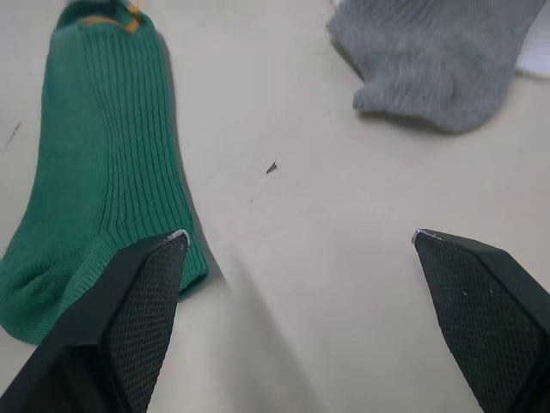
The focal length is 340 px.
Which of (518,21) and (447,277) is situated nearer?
(447,277)

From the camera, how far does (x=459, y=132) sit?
0.158m

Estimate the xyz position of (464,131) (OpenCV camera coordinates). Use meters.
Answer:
(0.090, -0.035, 0.158)

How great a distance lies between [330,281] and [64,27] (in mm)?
226

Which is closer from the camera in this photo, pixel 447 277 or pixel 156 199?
pixel 447 277

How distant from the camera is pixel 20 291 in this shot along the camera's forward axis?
0.144m

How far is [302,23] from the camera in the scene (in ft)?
0.660

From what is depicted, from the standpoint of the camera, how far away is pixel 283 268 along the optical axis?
143 mm

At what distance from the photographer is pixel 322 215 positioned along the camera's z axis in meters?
0.150

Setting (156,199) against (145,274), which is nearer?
(145,274)

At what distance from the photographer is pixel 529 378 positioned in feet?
0.193

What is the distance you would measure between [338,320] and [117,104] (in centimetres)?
15.8

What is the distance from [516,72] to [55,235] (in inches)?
9.38

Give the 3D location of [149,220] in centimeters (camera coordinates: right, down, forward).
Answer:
(-5.7, 0.7, 15.2)

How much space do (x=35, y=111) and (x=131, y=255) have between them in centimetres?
17.9

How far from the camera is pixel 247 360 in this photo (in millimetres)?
130

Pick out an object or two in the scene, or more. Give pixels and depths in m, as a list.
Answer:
- grey sock (438, 60): 0.160 m
- green sock (94, 197): 0.160 m

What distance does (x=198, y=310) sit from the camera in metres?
0.140
